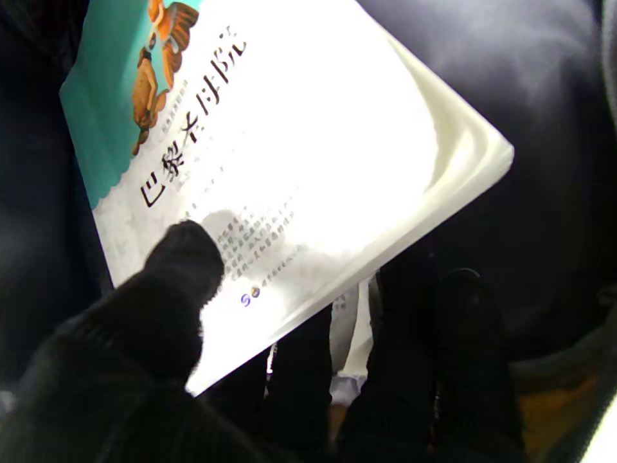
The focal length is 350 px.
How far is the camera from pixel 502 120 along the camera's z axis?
12.4 cm

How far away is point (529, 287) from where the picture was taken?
0.413ft

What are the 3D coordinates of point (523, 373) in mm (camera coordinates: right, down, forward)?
(78, 51, 127)

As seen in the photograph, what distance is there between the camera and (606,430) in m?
0.117

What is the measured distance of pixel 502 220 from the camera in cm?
12.8

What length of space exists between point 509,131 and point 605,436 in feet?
0.352

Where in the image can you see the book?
[288,147]

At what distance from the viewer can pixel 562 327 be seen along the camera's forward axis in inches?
4.78

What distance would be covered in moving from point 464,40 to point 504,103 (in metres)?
0.028

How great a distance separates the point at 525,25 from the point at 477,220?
0.066 meters

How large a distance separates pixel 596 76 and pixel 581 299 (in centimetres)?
7.1

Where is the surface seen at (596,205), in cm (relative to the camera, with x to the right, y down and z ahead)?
(9.2, -0.8, 11.4)

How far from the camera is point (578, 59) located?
0.113 m

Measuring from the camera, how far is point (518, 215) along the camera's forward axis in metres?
0.125

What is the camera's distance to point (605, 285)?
4.51 inches
